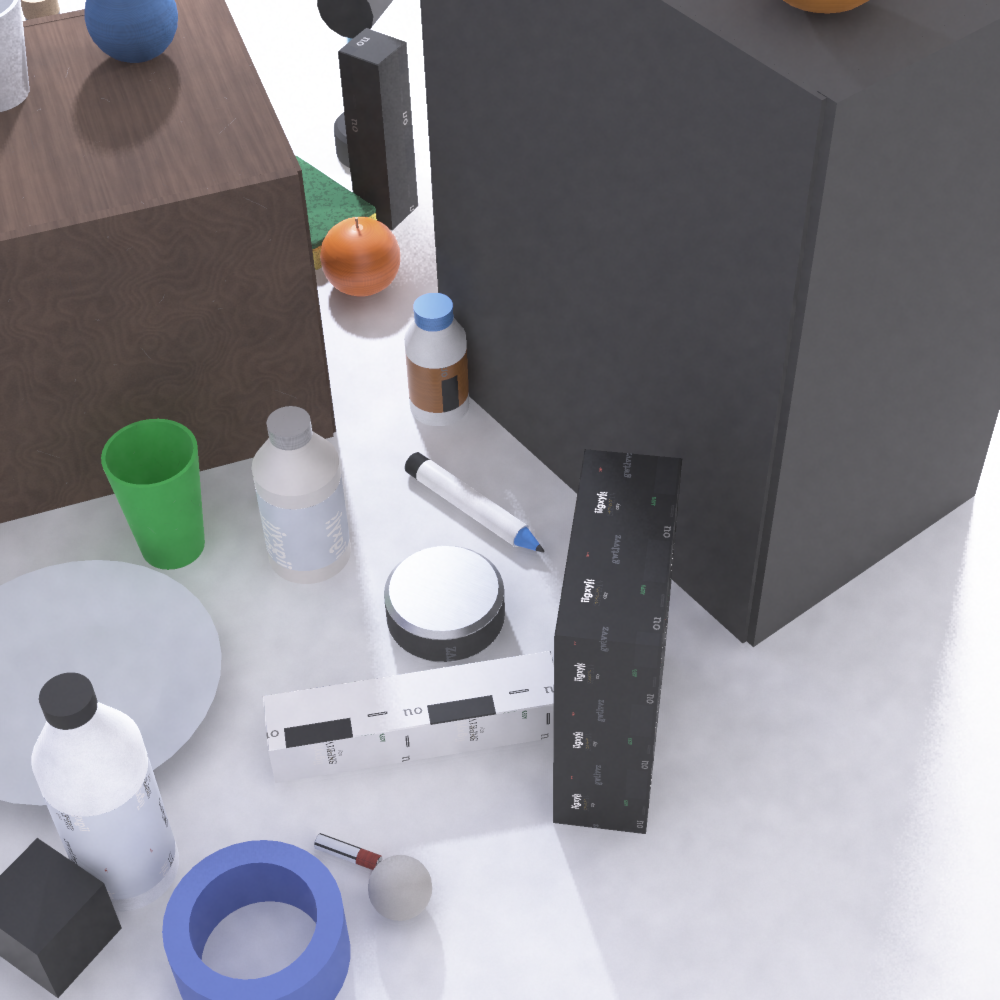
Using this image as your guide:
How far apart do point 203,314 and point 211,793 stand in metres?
0.340

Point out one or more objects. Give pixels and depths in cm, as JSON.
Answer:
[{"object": "box", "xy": [410, 716], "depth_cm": 108.6}, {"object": "plate", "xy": [107, 641], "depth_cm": 117.8}]

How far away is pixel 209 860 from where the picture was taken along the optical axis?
1.008m

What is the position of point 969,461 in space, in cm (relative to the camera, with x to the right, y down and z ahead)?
(34.5, -2.8, 121.4)

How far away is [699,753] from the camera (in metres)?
1.109

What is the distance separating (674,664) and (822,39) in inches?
18.16

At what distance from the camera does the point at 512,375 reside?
1.263 metres

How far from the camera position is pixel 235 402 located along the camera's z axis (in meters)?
1.255

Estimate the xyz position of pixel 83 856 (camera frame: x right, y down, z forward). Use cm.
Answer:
(-25.0, 21.4, 99.3)

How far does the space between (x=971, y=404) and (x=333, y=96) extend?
2.501 feet

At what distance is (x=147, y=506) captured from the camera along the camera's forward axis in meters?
1.163

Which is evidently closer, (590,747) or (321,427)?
(590,747)

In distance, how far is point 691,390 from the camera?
3.496 feet

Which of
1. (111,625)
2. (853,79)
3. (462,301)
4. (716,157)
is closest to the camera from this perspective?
(853,79)

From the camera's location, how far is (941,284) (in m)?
1.020

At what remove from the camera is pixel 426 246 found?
147.4cm

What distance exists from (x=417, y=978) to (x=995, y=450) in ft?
2.027

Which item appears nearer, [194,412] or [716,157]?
[716,157]
